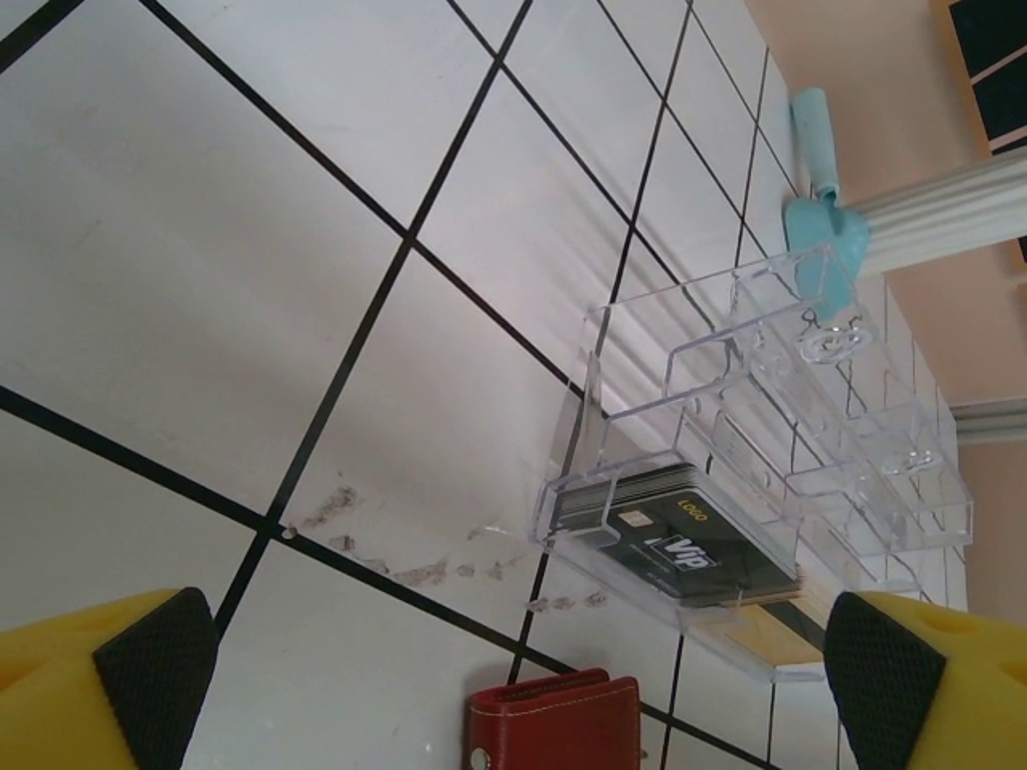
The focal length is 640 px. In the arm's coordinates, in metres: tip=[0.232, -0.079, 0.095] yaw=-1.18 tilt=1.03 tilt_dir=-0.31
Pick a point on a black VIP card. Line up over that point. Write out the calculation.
Black VIP card: pixel (690, 538)
Spot straight below the gripper: (250, 591)
Offset right in the picture ≈ 0.141 m
Offset up in the picture ≈ 0.014 m
Picture right, in the arm's axes = (cos(yaw), sin(yaw)) = (cos(-1.18), sin(-1.18)) = (0.381, -0.925)
Picture up, in the arm's axes = (-sin(yaw), cos(yaw)) = (0.925, 0.381)
Move = offset right * picture right + offset up * picture up = 0.141 * (0.381, -0.925) + 0.014 * (0.925, 0.381) = (0.067, -0.125) m
New position = tip + move = (0.232, -0.079) + (0.067, -0.125) = (0.299, -0.204) m
Length of the move = sqrt(0.067^2 + (-0.125)^2) = 0.142 m
Lined up before the move (within 0.02 m)? 0.142 >= 0.02, so no
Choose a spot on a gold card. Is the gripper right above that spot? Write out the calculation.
Gold card: pixel (763, 618)
Spot straight below the gripper: (250, 591)
Offset right in the picture ≈ 0.210 m
Offset up in the picture ≈ -0.018 m
Picture right, in the arm's axes = (cos(yaw), sin(yaw)) = (cos(-1.18), sin(-1.18)) = (0.381, -0.925)
Picture up, in the arm's axes = (-sin(yaw), cos(yaw)) = (0.925, 0.381)
Move = offset right * picture right + offset up * picture up = 0.210 * (0.381, -0.925) + (-0.018) * (0.925, 0.381) = (0.063, -0.201) m
New position = tip + move = (0.232, -0.079) + (0.063, -0.201) = (0.295, -0.280) m
Length of the move = sqrt(0.063^2 + (-0.201)^2) = 0.211 m
Lined up (within 0.02 m)? 0.211 >= 0.02, so no
